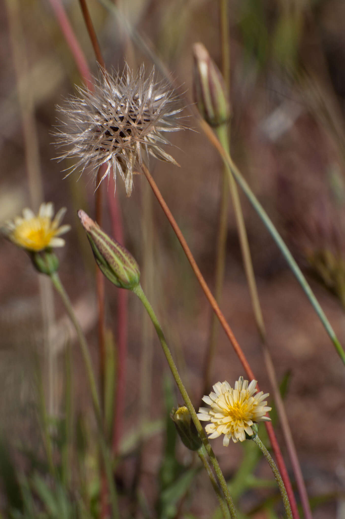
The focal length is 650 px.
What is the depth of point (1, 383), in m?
0.195
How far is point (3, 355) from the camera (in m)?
0.205
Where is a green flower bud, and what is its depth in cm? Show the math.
Location: (209, 88)
Edges: (197, 43), (219, 125)
Span in pixels = sqrt((219 - 197)^2 + (125 - 43)^2) = 85 px
Real span: about 2.2 cm
Depth = focal length * real span / span in pixels = 650 * 2.2 / 85 = 16.8 cm
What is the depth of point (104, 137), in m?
0.143
